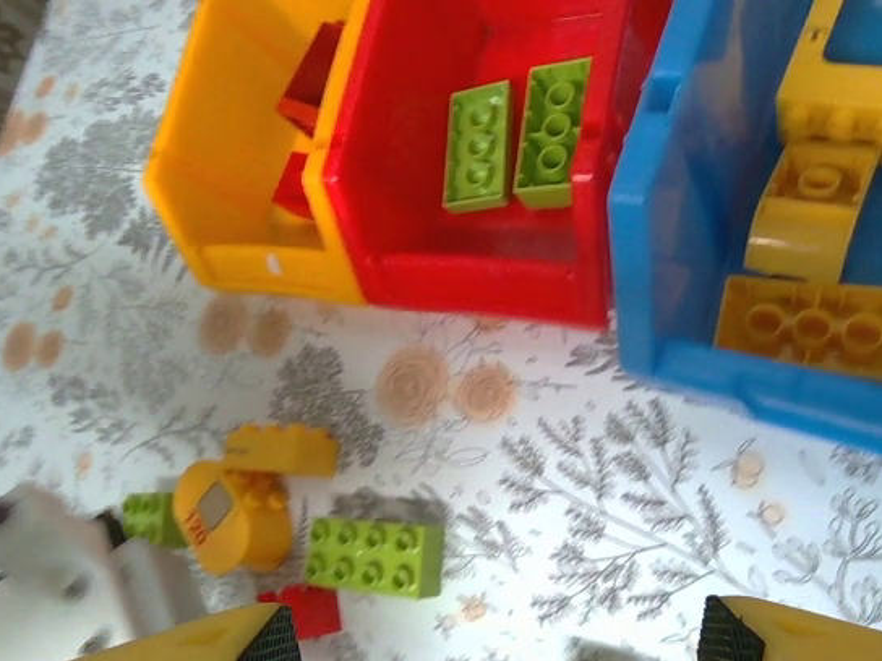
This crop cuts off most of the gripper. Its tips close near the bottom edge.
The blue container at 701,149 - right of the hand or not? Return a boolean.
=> True
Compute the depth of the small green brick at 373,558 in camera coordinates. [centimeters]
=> 28.4 cm
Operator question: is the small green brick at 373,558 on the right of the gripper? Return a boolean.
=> False
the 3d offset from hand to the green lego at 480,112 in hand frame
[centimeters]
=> Left: 0.4 cm / up: 6.3 cm / forward: 27.5 cm
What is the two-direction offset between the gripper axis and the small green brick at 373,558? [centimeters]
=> Left: 5.3 cm / down: 11.7 cm
